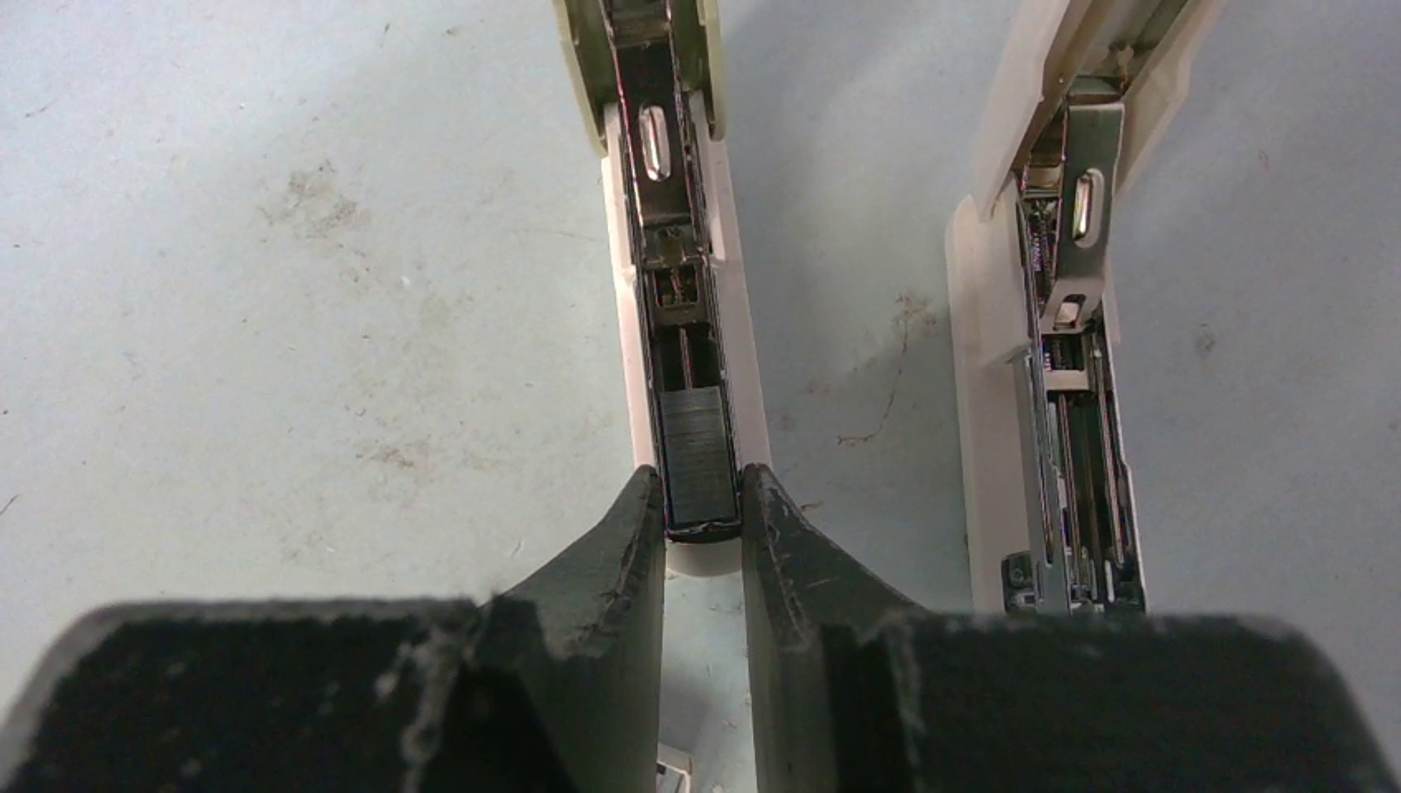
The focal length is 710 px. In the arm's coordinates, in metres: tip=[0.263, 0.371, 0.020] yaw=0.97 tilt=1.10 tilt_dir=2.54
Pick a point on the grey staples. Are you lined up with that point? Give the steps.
Grey staples: at (698, 438)
Spot straight below the gripper: (702, 483)
Error right in the picture ≈ -0.001 m
Error up in the picture ≈ 0.007 m
Picture right, in the arm's axes = (cos(yaw), sin(yaw)) = (cos(0.97), sin(0.97)) = (0.565, 0.825)
Picture up, in the arm's axes = (-sin(yaw), cos(yaw)) = (-0.825, 0.565)
Move = error right × picture right + error up × picture up = -0.001 × (0.565, 0.825) + 0.007 × (-0.825, 0.565) = (-0.006, 0.003) m
Target = tip + move = (0.263, 0.371) + (-0.006, 0.003) = (0.257, 0.374) m
Distance to move = √((-0.006)² + 0.003²) = 0.007 m
Lined up (within 0.02 m)? 0.007 < 0.02, so yes
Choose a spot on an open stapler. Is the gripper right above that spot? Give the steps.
Open stapler: at (664, 182)
Spot straight below the gripper: (702, 483)
Error right in the picture ≈ -0.007 m
Error up in the picture ≈ 0.054 m
Picture right, in the arm's axes = (cos(yaw), sin(yaw)) = (cos(0.97), sin(0.97)) = (0.565, 0.825)
Picture up, in the arm's axes = (-sin(yaw), cos(yaw)) = (-0.825, 0.565)
Move = error right × picture right + error up × picture up = -0.007 × (0.565, 0.825) + 0.054 × (-0.825, 0.565) = (-0.049, 0.025) m
Target = tip + move = (0.263, 0.371) + (-0.049, 0.025) = (0.214, 0.396) m
Distance to move = √((-0.049)² + 0.025²) = 0.055 m
Lined up (within 0.02 m)? 0.055 ≥ 0.02, so no
